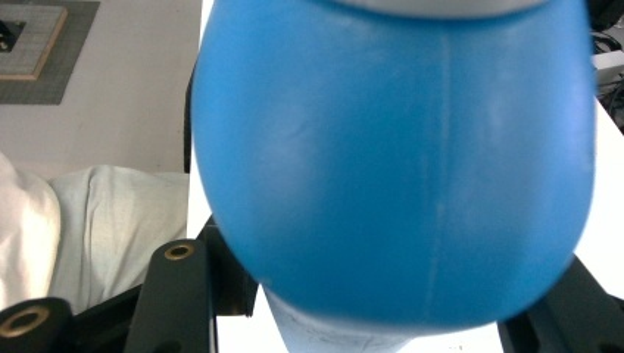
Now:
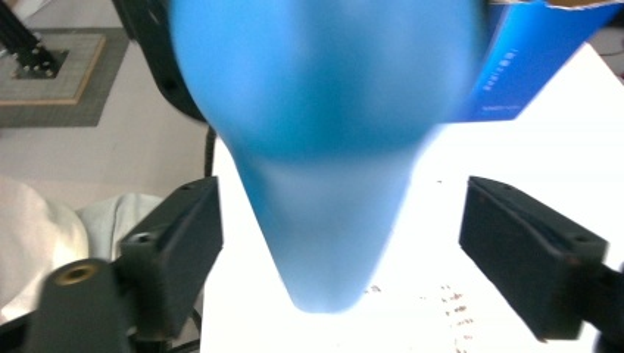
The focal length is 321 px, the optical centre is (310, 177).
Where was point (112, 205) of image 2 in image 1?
[85, 176]
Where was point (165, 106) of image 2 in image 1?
[135, 86]
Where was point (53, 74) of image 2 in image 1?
[8, 47]
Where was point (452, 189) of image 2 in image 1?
hidden
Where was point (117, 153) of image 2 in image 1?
[83, 133]
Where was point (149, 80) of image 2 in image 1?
[117, 58]
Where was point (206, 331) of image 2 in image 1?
hidden
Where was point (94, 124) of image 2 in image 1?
[57, 102]
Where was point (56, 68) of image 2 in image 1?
[12, 41]
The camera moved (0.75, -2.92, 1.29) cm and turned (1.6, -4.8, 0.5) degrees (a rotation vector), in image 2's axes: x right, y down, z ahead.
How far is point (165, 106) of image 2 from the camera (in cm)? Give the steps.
Match in image 1: (135, 86)
Lens distortion: small
With the camera's turn undone = (135, 86) rotated by (-1.6, 4.8, -0.5) degrees = (169, 100)
Shift in y = 100 - 106 = -6 px, too small to triangulate
Depth ~ 128.8 cm
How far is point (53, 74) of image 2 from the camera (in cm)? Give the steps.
Match in image 1: (8, 47)
Lens distortion: small
With the camera's turn undone = (8, 47) rotated by (-1.6, 4.8, -0.5) degrees = (57, 68)
Shift in y = 68 - 74 = -6 px, too small to triangulate
Depth ~ 139.4 cm
